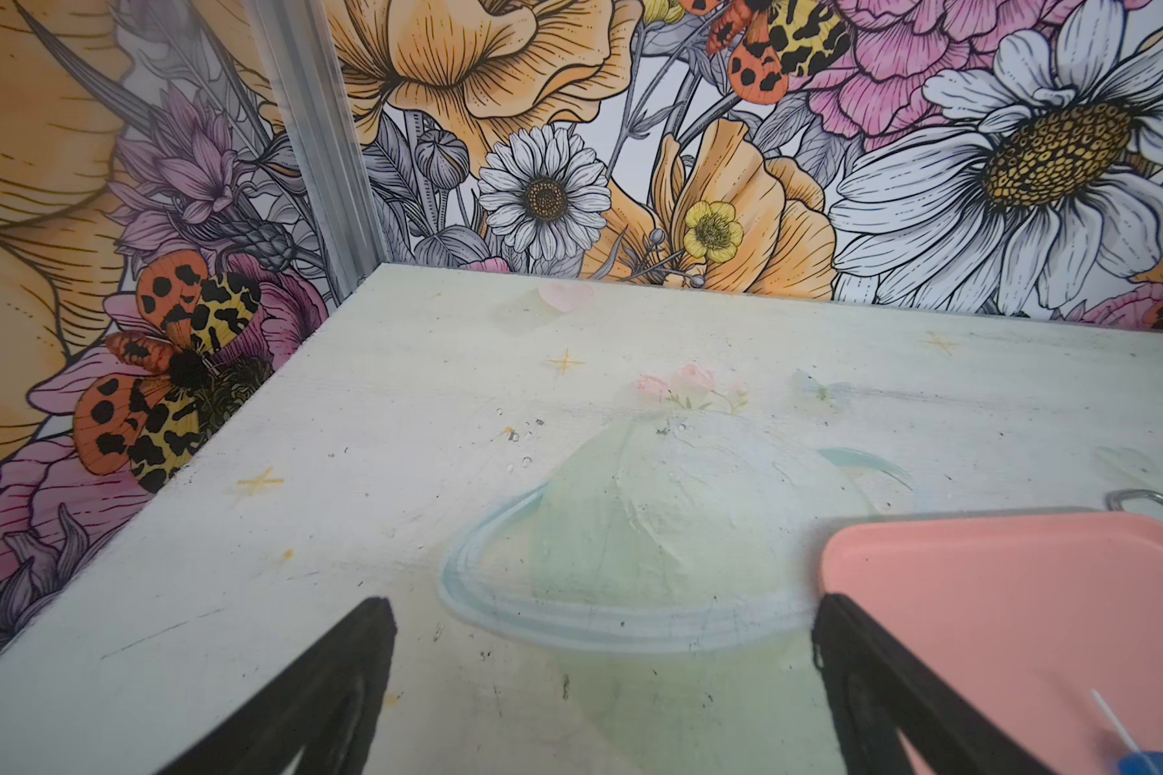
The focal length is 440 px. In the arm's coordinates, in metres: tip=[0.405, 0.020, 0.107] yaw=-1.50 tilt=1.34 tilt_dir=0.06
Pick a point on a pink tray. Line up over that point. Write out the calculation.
Pink tray: at (1044, 609)
Where the gripper would land: (592, 752)
Error right in the image ≈ 0.217 m
Error up in the image ≈ 0.053 m
Image right, in the arm's axes = (cos(yaw), sin(yaw)) = (cos(-1.50), sin(-1.50)) = (0.071, -0.997)
Image up, in the arm's axes = (-sin(yaw), cos(yaw)) = (0.997, 0.071)
Move = error right * image right + error up * image up = 0.217 * (0.071, -0.997) + 0.053 * (0.997, 0.071) = (0.068, -0.213) m
Target = tip + move = (0.405, 0.020) + (0.068, -0.213) = (0.473, -0.193) m
Length of the move = sqrt(0.068^2 + (-0.213)^2) = 0.224 m
Lined up before the move (within 0.02 m)? 0.224 >= 0.02, so no
